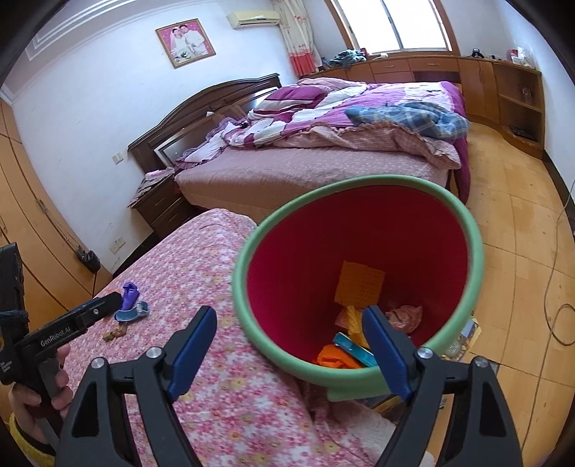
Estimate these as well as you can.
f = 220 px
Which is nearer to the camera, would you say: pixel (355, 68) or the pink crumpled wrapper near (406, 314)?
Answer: The pink crumpled wrapper near (406, 314).
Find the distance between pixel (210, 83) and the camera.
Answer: Approx. 186.0 cm.
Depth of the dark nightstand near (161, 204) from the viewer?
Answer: Approx. 164.8 cm.
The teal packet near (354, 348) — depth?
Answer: Approx. 31.3 cm.
